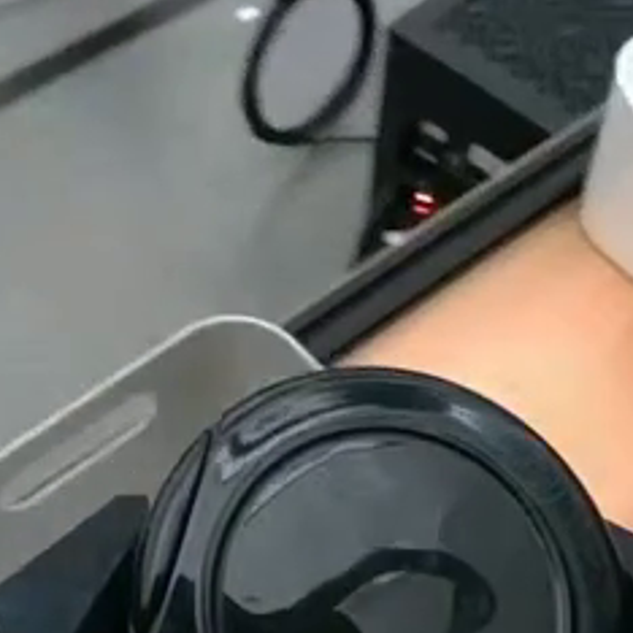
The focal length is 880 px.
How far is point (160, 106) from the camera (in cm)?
156.1
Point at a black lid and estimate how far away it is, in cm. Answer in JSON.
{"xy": [380, 604], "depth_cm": 7.7}
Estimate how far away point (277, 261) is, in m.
1.383
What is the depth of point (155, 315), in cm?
134.8
